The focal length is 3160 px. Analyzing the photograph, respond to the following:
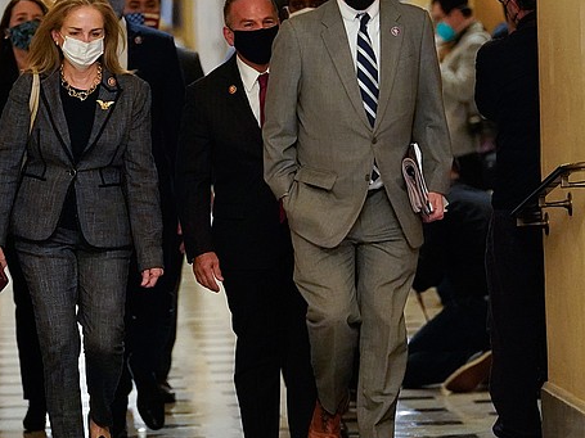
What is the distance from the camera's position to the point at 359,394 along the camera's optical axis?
10380 millimetres

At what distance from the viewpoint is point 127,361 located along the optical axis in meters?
13.4

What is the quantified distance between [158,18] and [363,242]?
14.7 feet

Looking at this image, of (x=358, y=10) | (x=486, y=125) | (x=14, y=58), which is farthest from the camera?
(x=486, y=125)

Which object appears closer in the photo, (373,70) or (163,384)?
(373,70)

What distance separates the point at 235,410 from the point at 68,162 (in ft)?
12.3

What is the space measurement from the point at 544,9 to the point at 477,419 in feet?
9.50

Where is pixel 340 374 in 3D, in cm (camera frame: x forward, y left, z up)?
(1054, -16, -52)

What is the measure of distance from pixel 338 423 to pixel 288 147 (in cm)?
110

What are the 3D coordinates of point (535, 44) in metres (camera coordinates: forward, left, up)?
(11.49, -0.88, 0.63)

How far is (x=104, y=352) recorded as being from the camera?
1076 cm

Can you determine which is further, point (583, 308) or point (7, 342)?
point (7, 342)

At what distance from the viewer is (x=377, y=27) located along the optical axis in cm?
1019

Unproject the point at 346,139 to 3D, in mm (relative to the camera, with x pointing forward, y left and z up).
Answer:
(10107, -172, 255)

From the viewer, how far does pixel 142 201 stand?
10.7m

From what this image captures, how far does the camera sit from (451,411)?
13.9m

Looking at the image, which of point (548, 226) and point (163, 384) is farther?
point (163, 384)

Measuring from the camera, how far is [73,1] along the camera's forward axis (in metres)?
10.6

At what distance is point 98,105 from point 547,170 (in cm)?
165

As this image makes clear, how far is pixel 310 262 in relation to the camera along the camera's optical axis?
1025 cm

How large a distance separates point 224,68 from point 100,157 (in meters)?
0.64

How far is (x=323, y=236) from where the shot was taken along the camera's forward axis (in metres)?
10.1

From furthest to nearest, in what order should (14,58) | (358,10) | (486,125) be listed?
(486,125) > (14,58) > (358,10)
